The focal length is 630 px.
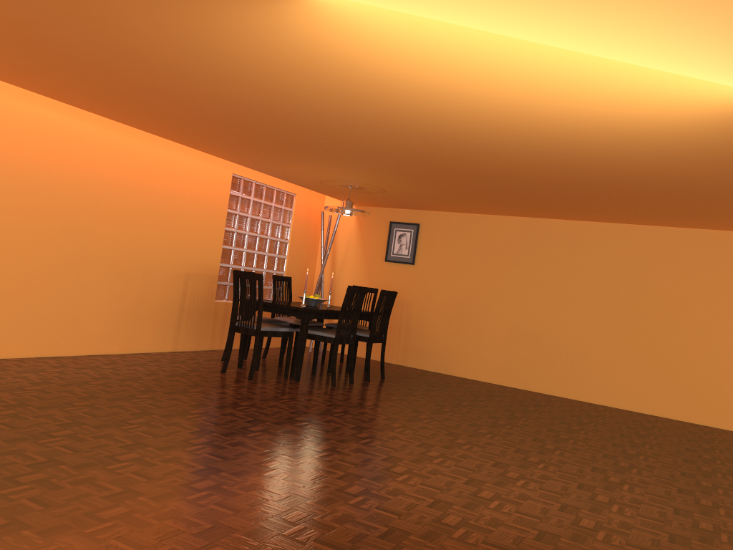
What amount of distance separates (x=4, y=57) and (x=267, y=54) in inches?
60.2

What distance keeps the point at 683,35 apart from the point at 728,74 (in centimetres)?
37

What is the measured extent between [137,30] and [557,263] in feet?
15.5

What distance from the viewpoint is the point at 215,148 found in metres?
4.92

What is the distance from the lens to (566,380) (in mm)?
6112

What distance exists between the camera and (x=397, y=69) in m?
2.59

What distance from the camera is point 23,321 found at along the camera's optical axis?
14.5 ft

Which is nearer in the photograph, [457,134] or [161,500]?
[161,500]

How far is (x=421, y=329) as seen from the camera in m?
6.86

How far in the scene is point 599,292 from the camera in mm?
6030

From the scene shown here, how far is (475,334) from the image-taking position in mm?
6571

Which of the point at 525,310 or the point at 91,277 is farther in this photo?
the point at 525,310

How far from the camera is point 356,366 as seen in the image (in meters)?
6.37

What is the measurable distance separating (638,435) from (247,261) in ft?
12.8

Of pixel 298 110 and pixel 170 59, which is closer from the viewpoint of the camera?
pixel 170 59

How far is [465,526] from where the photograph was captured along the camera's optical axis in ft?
7.63

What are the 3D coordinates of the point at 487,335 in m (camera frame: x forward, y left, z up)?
(6.51, -1.24, -0.62)

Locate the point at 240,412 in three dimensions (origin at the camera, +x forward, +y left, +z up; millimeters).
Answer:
(3670, 726, -792)

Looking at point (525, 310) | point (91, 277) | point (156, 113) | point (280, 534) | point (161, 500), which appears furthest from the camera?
point (525, 310)

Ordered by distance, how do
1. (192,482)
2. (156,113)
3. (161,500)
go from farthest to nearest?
(156,113) > (192,482) > (161,500)

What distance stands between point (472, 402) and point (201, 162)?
316 cm

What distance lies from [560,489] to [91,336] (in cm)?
364

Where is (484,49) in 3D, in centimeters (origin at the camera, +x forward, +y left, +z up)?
(226, -42, 80)
